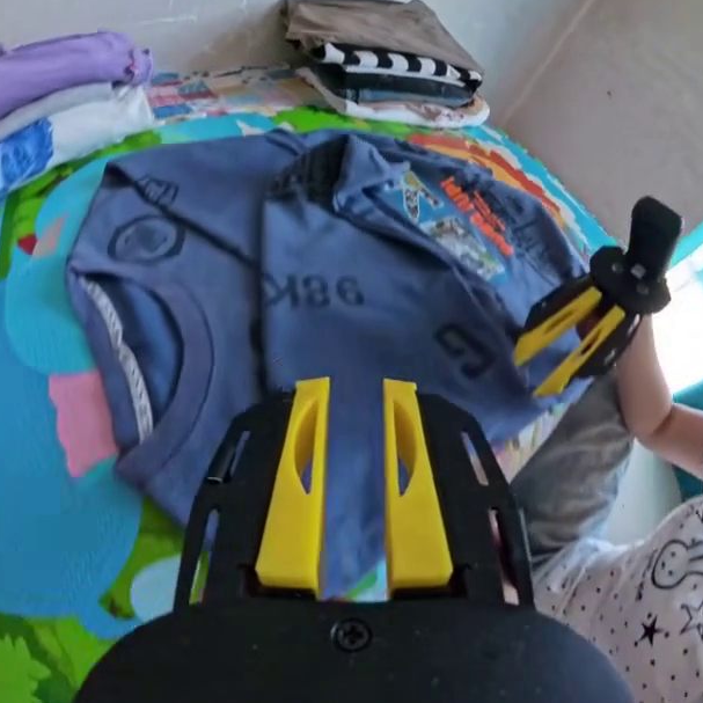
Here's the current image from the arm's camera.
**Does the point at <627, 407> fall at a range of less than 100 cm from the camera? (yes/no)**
Yes

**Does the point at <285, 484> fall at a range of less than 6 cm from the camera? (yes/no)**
No

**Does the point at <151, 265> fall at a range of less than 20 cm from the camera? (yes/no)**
No

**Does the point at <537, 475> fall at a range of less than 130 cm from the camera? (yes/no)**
Yes

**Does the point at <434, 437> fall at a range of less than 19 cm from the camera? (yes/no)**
Yes

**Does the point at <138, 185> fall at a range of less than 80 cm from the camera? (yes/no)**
Yes

